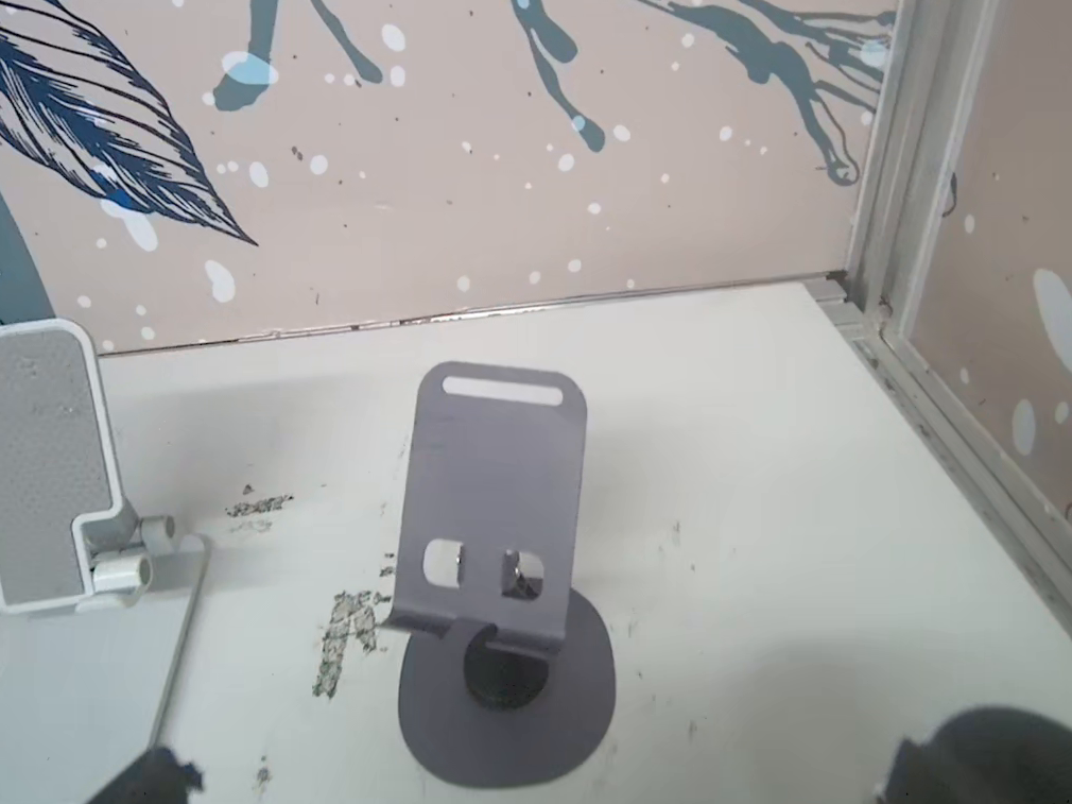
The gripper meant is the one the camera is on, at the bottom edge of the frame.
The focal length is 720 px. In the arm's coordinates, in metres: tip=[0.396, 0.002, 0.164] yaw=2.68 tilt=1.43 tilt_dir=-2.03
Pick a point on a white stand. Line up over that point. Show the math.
White stand: pixel (17, 463)
Spot straight below the gripper: below the picture
Gap right in the picture ≈ -0.186 m
Gap up in the picture ≈ 0.144 m
Picture right, in the arm's axes = (cos(yaw), sin(yaw)) = (cos(2.68), sin(2.68)) = (-0.895, 0.445)
Picture up, in the arm's axes = (-sin(yaw), cos(yaw)) = (-0.445, -0.895)
Move = gap right × picture right + gap up × picture up = -0.186 × (-0.895, 0.445) + 0.144 × (-0.445, -0.895) = (0.102, -0.212) m
Goal = tip + move = (0.396, 0.002) + (0.102, -0.212) = (0.498, -0.210) m
Distance to move = √(0.102² + (-0.212)²) = 0.235 m
Lined up already (within 0.02 m)? 0.235 ≥ 0.02, so no
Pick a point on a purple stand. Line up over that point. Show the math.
Purple stand: pixel (495, 506)
Spot straight below the gripper: below the picture
Gap right in the picture ≈ -0.016 m
Gap up in the picture ≈ 0.119 m
Picture right, in the arm's axes = (cos(yaw), sin(yaw)) = (cos(2.68), sin(2.68)) = (-0.895, 0.445)
Picture up, in the arm's axes = (-sin(yaw), cos(yaw)) = (-0.445, -0.895)
Move = gap right × picture right + gap up × picture up = -0.016 × (-0.895, 0.445) + 0.119 × (-0.445, -0.895) = (-0.039, -0.114) m
Goal = tip + move = (0.396, 0.002) + (-0.039, -0.114) = (0.357, -0.112) m
Distance to move = √((-0.039)² + (-0.114)²) = 0.120 m
Lined up already (within 0.02 m)? 0.120 ≥ 0.02, so no
